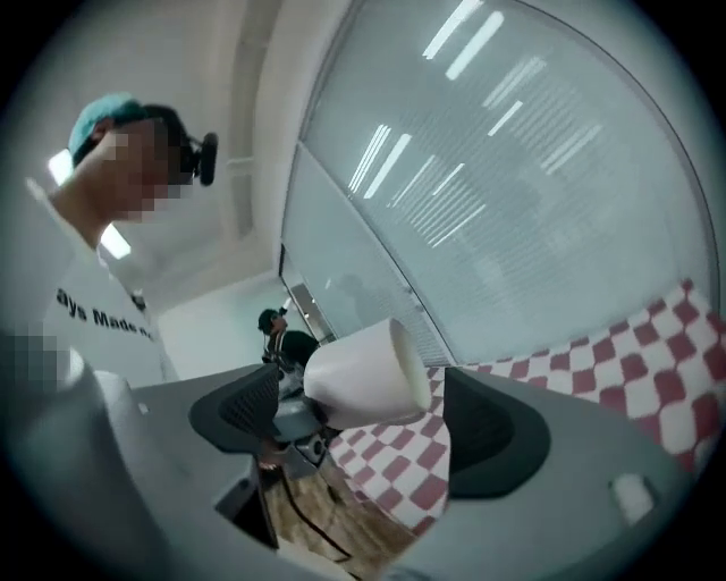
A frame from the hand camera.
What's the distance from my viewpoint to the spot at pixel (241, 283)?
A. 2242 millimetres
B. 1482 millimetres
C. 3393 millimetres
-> A
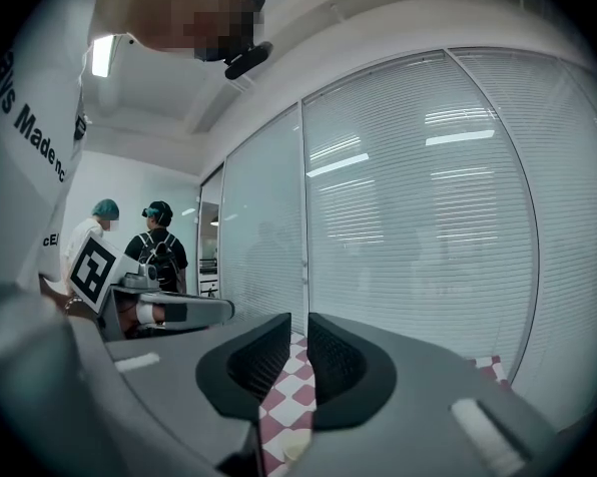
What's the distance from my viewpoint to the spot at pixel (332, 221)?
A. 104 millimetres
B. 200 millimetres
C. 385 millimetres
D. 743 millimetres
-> D
